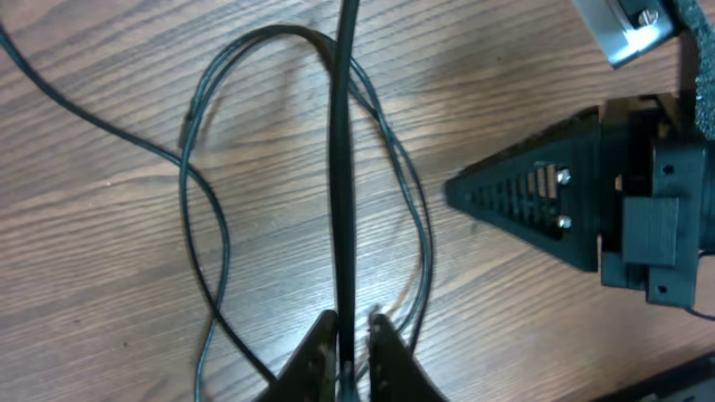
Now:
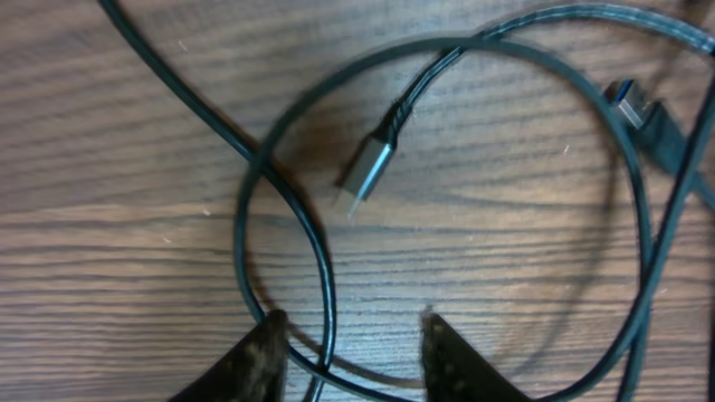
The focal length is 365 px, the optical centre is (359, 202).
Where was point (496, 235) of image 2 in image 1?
[269, 158]
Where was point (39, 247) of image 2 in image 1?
[16, 227]
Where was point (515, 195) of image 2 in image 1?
[271, 135]
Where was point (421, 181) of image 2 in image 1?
[218, 140]
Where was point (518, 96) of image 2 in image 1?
[253, 85]
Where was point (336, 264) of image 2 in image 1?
[189, 195]
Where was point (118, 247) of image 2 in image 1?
[63, 216]
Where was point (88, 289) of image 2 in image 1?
[53, 245]
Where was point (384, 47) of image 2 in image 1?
[175, 77]
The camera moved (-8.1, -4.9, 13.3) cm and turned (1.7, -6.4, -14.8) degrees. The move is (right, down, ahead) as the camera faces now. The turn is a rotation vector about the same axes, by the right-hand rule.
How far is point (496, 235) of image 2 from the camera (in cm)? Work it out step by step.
Match in image 1: (269, 158)
Lens distortion: small
Corrected for the turn = (269, 158) rotated by (-1.7, 6.4, 14.8) degrees = (323, 154)
Disparity in x = 323 - 496 = -173 px
Pixels from centre = 323 - 359 = -36 px
Depth = (focal length * move right - pixels from centre * move ahead) / disparity = (365 * (-8.1) - (-36) * 13.3) / (-173) = (-2956.5 - (-478.8)) / (-173) = -2477.7 / (-173) = 14.3 cm
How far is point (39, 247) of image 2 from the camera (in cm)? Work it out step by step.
Match in image 1: (16, 227)
Lens distortion: small
Corrected for the turn = (16, 227) rotated by (-1.7, 6.4, 14.8) degrees = (89, 159)
Disparity in y = 159 - 247 = -88 px
Pixels from centre = 159 - 202 = -43 px
Depth = (focal length * move down - pixels from centre * move ahead) / disparity = (365 * (-4.9) - (-43) * 13.3) / (-88) = (-1788.5 - (-571.9)) / (-88) = -1216.6 / (-88) = 13.8 cm
